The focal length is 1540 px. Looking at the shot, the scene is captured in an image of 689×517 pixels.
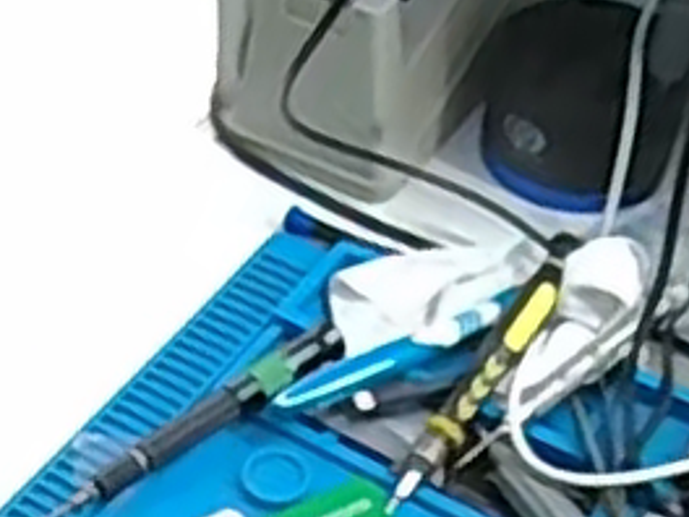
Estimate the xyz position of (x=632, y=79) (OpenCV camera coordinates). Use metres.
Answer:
(0.111, -0.069, 0.619)

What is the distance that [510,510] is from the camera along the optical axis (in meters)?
0.515

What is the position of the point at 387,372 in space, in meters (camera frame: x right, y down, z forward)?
(0.015, 0.041, 0.553)

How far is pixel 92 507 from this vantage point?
0.511 meters

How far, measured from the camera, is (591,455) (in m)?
0.537

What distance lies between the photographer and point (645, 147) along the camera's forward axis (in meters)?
0.632

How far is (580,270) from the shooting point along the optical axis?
0.564 m

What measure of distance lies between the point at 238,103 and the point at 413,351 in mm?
167

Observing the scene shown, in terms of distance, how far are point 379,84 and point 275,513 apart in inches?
7.30

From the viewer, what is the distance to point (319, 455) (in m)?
0.539

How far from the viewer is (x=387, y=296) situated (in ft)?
1.921

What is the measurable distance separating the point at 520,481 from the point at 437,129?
20.4cm

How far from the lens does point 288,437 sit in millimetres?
542

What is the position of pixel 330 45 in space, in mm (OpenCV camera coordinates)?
(-6, -81, 600)

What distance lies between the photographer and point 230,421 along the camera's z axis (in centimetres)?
53.9
